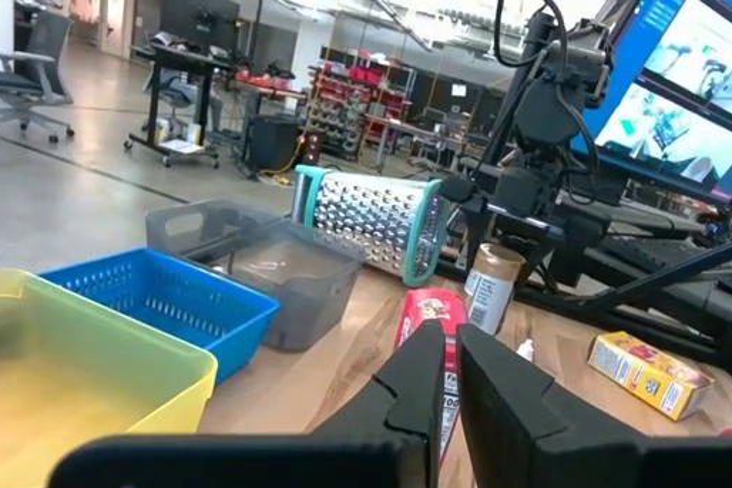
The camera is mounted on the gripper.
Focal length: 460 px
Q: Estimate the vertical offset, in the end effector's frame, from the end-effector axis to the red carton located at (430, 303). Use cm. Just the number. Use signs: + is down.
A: 8.2
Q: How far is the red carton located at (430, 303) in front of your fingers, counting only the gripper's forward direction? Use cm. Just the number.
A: 19.4
